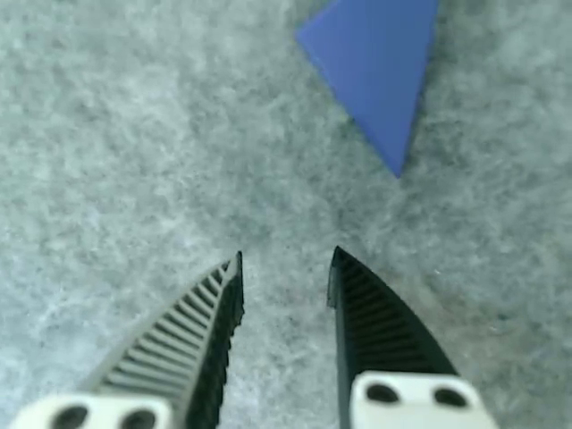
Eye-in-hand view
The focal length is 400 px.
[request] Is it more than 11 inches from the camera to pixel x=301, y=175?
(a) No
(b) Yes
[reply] a
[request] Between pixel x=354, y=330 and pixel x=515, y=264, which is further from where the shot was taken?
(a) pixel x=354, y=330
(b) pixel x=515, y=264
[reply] b
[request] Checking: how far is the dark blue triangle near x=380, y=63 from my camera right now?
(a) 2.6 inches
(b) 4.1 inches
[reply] b
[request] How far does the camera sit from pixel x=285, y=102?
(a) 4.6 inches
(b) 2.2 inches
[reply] a
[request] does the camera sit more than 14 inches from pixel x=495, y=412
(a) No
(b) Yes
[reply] a
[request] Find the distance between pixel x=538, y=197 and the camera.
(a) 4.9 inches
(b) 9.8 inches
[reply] a
